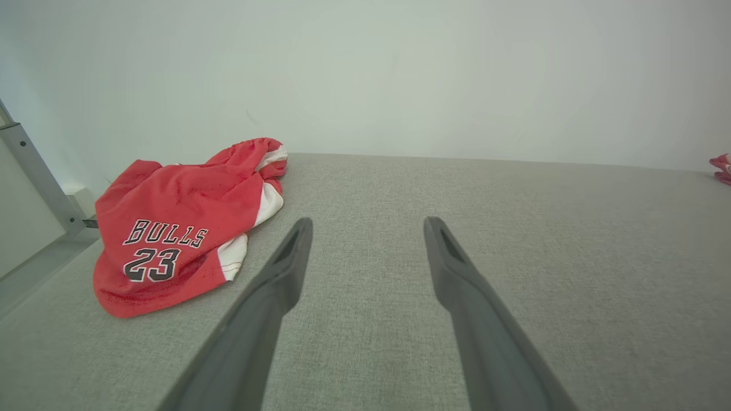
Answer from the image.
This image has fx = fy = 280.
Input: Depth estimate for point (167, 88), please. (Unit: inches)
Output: 23.3 inches.
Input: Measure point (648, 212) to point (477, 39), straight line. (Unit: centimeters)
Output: 39.8 centimeters.
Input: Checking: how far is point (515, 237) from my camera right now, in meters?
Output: 0.261 meters.
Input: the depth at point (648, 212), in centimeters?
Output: 29.4 centimeters.
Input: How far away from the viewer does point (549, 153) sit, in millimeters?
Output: 591 millimeters.
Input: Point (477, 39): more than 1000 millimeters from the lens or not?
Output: No.
